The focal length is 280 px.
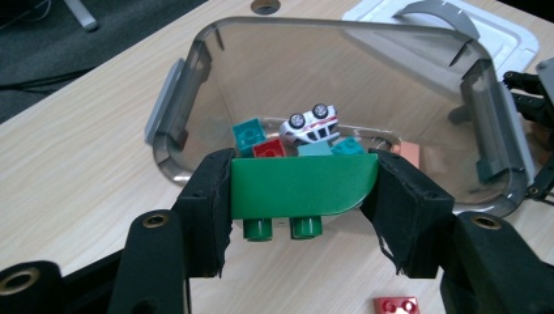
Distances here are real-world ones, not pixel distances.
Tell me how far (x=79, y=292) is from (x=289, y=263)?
232 mm

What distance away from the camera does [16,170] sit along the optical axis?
34.0cm

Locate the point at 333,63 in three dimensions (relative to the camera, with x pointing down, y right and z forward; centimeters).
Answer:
(-9.2, 5.6, 27.9)

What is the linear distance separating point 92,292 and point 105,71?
1.433 feet

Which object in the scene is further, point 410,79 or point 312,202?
point 410,79

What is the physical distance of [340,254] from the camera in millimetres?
277

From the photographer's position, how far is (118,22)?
4.762 feet

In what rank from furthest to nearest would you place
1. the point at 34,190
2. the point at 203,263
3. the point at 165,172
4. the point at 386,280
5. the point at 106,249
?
1. the point at 34,190
2. the point at 106,249
3. the point at 386,280
4. the point at 165,172
5. the point at 203,263

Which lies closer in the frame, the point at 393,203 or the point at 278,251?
the point at 393,203

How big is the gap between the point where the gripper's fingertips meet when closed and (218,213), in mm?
45

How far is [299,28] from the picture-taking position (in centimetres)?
24.9

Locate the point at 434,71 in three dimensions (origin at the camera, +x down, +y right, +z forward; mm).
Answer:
(-78, 142, 255)

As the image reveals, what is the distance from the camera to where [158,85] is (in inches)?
15.51

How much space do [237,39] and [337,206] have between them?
0.717ft

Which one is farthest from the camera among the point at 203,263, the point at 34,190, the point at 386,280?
the point at 34,190

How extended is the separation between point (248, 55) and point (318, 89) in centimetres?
8.5

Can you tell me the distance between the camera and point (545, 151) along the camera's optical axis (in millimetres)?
311

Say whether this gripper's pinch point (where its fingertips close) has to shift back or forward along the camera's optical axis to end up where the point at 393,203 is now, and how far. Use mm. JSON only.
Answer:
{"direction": "back", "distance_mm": 30}

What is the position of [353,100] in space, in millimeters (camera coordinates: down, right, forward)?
(-64, 86, 317)

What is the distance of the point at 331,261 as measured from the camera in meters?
0.274

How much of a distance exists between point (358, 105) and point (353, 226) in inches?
5.35

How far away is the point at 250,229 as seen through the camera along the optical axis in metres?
0.091

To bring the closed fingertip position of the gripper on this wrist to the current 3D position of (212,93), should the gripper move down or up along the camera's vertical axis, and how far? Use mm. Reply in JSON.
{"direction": "up", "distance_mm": 68}

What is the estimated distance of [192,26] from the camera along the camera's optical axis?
450 mm

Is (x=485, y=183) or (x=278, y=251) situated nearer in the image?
(x=485, y=183)

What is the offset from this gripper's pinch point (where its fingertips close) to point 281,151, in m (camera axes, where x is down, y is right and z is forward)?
(-0.014, -0.004, 0.195)
